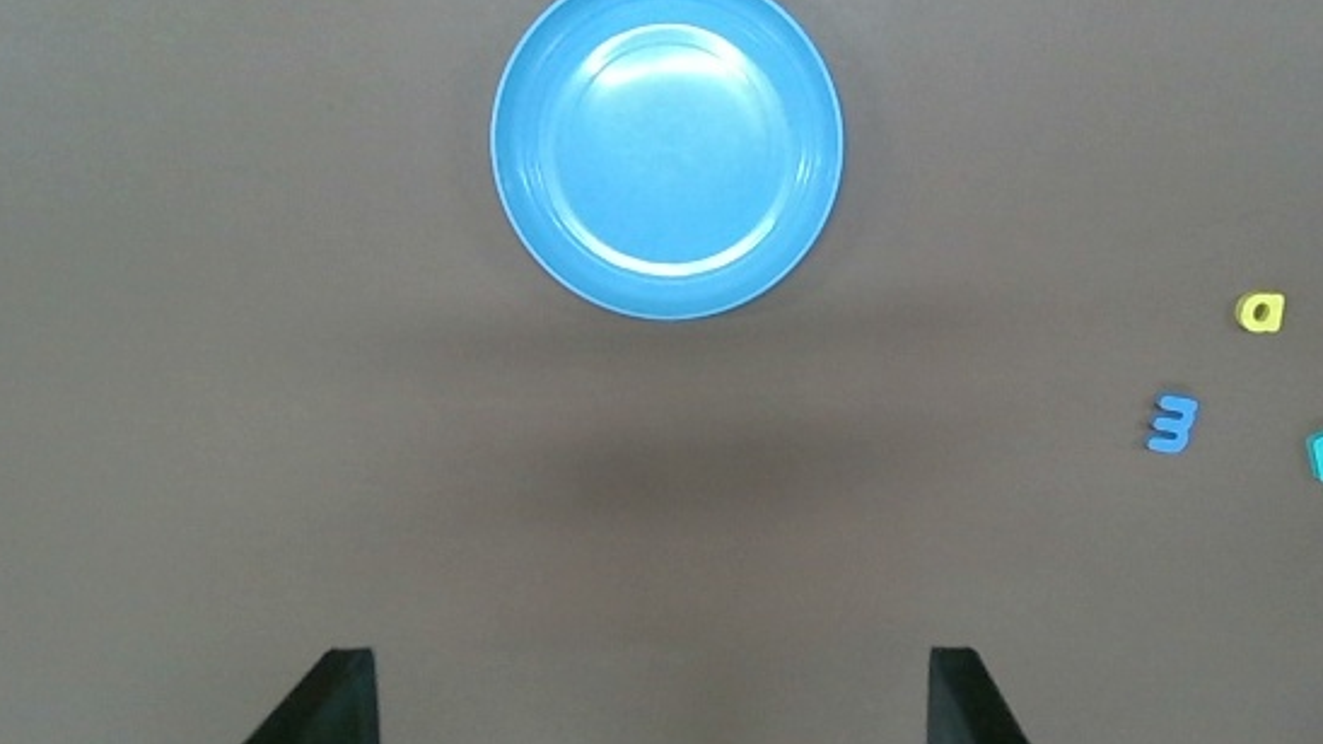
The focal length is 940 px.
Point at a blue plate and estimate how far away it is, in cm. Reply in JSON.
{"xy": [667, 112], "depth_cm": 53.9}
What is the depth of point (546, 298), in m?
0.566
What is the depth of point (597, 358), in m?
0.574
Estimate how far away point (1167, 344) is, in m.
0.577
